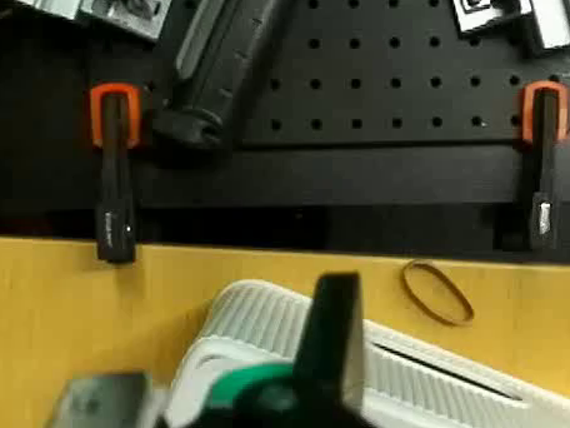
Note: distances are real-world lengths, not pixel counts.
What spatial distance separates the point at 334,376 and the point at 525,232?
1.609 ft

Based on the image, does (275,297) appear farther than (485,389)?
Yes

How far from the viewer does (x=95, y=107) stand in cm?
61.2

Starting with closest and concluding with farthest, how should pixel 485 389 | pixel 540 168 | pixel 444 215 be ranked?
pixel 485 389 → pixel 540 168 → pixel 444 215

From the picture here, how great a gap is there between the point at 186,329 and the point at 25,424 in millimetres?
114

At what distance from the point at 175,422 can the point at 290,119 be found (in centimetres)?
24.0

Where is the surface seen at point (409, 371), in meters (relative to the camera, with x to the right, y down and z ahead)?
(0.071, 0.089, 0.518)

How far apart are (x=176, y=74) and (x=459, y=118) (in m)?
0.186

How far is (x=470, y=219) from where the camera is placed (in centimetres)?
67.1

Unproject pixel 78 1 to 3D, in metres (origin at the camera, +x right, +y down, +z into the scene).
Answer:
(-0.124, -0.130, 0.594)

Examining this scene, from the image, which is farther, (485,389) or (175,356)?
(175,356)

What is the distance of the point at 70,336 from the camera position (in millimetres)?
603

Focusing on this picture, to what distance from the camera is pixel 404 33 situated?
607 millimetres

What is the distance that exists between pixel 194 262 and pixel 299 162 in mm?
95

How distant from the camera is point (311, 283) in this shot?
1.989 ft

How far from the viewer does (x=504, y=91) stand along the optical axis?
23.66 inches

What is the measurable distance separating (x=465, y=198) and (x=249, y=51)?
0.171 m

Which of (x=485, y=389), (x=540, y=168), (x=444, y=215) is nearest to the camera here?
(x=485, y=389)

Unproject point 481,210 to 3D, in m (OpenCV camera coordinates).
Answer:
(0.143, -0.002, 0.655)

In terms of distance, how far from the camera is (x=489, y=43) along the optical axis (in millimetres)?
602

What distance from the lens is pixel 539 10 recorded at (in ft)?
1.879

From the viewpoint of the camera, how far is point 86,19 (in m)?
0.607
